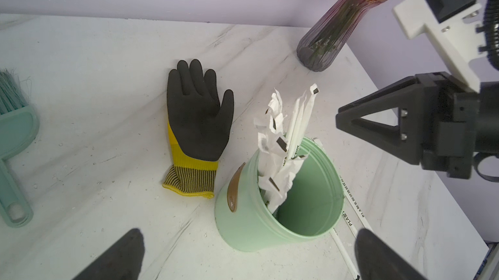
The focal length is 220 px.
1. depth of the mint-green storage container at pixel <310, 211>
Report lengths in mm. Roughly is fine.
270 mm
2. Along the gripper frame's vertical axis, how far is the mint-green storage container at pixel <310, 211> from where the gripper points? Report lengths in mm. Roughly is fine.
131 mm down
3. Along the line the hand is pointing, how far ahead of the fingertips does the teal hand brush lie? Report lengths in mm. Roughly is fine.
189 mm
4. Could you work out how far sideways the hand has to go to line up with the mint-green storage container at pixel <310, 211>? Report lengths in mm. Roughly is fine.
72 mm right
